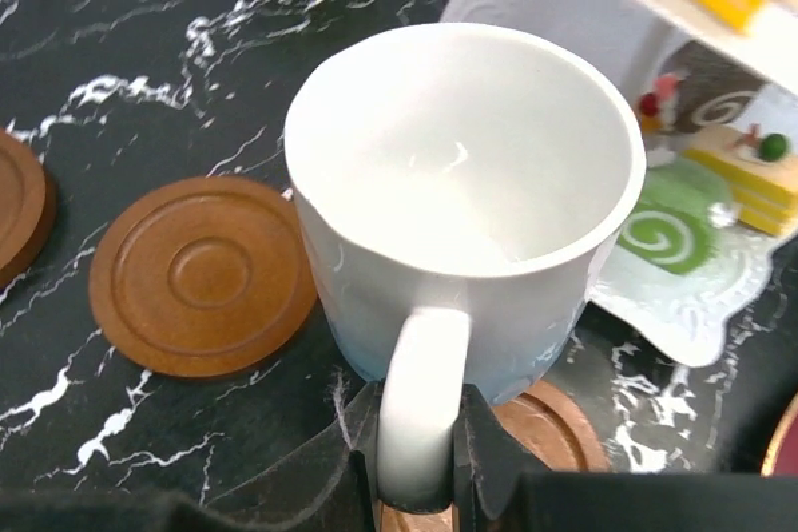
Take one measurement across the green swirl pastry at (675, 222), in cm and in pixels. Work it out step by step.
Real span: about 5.5 cm
Edge pixels: (657, 265), (701, 166)
Span in the image = sqrt((701 - 657)^2 + (265 - 166)^2) = 108 px
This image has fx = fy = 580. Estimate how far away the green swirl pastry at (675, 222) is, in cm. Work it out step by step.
Depth = focal length * real span / span in the image = 580 * 5.5 / 108 = 29.5 cm
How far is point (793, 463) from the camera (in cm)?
28.4
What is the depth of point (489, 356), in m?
0.143
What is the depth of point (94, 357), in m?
0.271
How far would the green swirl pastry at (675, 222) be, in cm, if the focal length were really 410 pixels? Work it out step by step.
Depth = focal length * real span / span in the image = 410 * 5.5 / 108 = 20.9 cm
